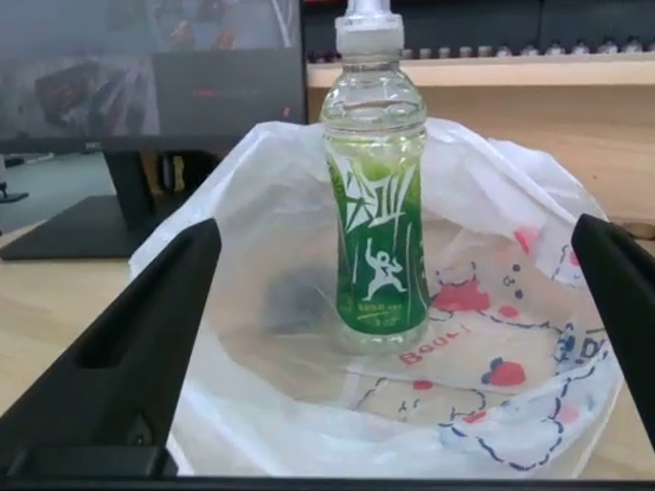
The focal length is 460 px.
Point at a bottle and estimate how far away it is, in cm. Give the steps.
Pixel: (373, 116)
Edges: (331, 178), (420, 176)
Apparent size = √((420 − 331)² + (178 − 176)²) = 89 px
Physical size ≈ 5.9 cm
Depth = focal length × physical size ÷ apparent size = 460 × 5.9 ÷ 89 = 30.5 cm
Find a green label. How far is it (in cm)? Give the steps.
Pixel: (383, 280)
Edges: (339, 237), (421, 234)
Apparent size = √((421 − 339)² + (237 − 234)²) = 82 px
Physical size ≈ 5.8 cm
Depth = focal length × physical size ÷ apparent size = 460 × 5.8 ÷ 82 = 32.5 cm
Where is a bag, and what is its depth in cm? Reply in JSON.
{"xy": [299, 417], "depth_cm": 25.5}
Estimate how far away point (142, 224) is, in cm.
58.2
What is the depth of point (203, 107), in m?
0.52
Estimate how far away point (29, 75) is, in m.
0.52
